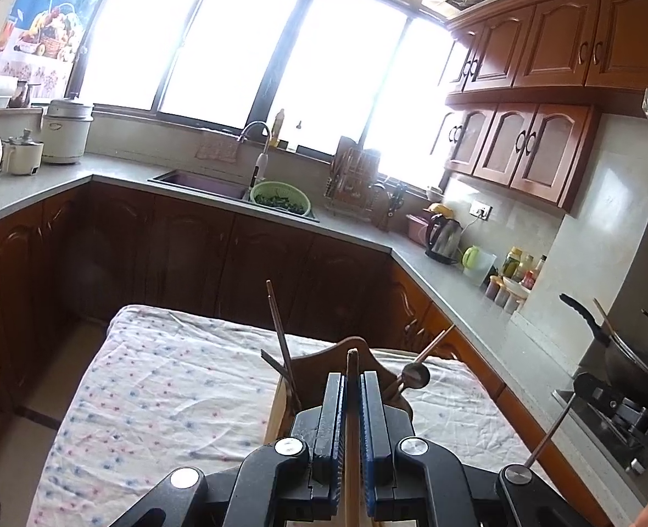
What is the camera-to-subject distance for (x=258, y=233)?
1429mm

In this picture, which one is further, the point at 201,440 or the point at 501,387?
the point at 501,387

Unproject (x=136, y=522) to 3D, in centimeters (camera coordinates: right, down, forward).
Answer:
(-3.9, 4.9, 4.5)

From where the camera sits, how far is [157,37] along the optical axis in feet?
5.300

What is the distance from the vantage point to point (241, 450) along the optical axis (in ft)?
1.229

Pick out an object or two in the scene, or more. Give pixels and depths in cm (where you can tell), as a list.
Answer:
- wooden chopstick (351, 512)
- spotted cloth (156, 375): 44.5 cm
- wooden utensil holder (359, 347)

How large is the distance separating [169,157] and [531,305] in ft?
6.328

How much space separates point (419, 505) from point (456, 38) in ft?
7.669

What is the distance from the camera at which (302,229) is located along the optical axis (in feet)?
4.755

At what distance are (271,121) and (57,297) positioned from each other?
59.37 inches

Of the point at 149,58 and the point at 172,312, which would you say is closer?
the point at 172,312

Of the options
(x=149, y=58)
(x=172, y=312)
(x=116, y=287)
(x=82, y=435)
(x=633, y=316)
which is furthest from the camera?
(x=149, y=58)

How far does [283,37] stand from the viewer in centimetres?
176.5

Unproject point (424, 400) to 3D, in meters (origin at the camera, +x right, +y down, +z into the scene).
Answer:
(0.193, 0.263, 0.596)

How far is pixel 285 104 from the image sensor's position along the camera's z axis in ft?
6.345

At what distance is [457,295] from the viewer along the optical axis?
1.169 m

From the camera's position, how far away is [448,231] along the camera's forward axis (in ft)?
5.314

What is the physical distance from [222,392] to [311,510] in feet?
1.476
